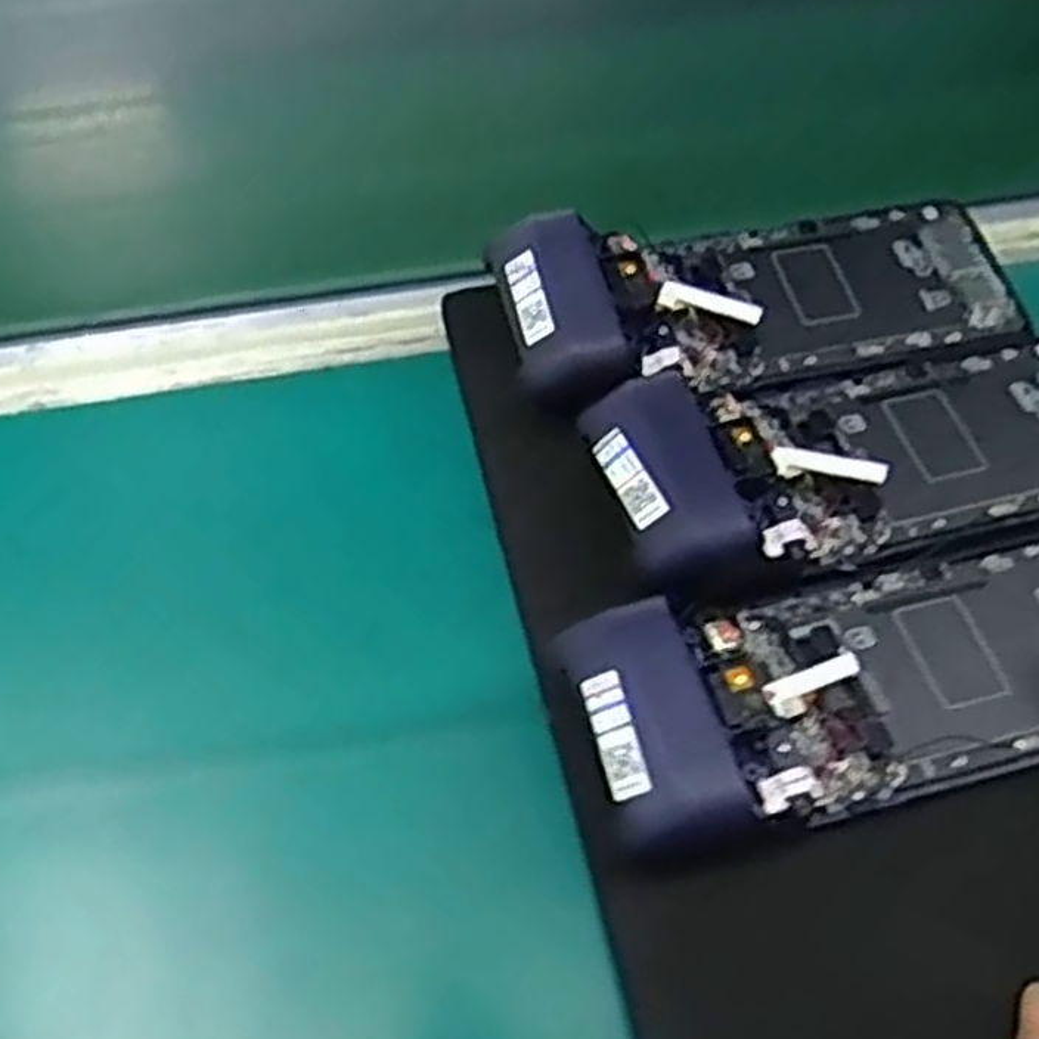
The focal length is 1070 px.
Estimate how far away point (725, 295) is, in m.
0.42
